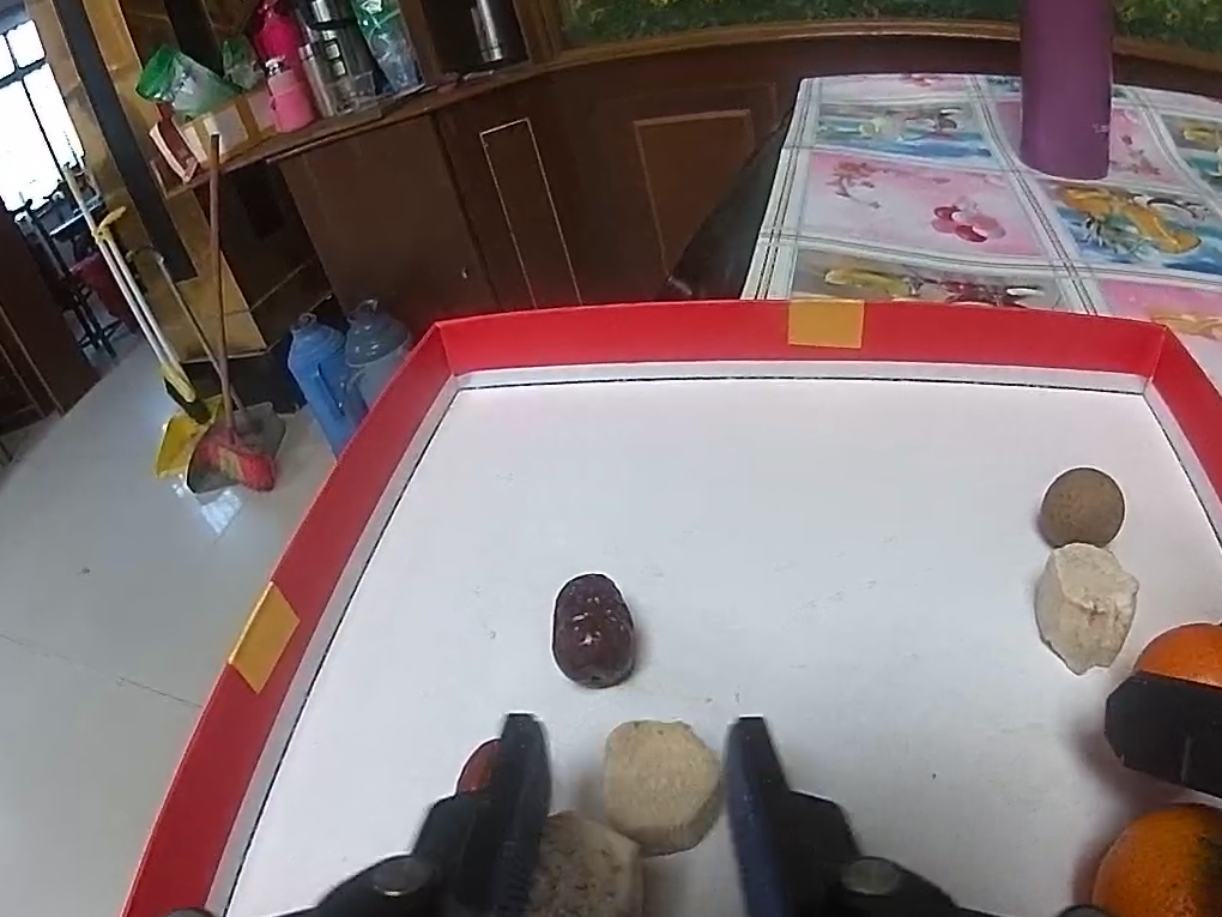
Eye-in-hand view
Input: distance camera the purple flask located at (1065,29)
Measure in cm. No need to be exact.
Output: The camera is 30 centimeters from the purple flask located at (1065,29).
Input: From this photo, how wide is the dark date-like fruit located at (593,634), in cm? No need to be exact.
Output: I'd estimate 2 centimeters.
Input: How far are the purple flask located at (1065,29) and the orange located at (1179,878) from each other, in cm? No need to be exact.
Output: That's roughly 45 centimeters.
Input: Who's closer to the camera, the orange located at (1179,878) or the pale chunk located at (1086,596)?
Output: It's the orange.
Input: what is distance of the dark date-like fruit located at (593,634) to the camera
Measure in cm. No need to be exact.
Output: That's 16 centimeters.
